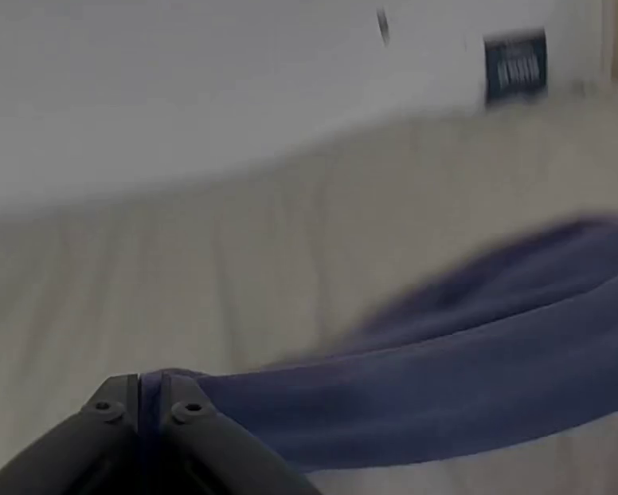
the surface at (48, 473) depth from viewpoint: 63 mm.
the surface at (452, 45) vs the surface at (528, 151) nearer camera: The surface at (528, 151).
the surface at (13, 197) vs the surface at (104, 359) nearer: The surface at (104, 359).
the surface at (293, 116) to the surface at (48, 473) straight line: 738 mm.
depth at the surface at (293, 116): 754 mm.
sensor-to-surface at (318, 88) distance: 737 mm.
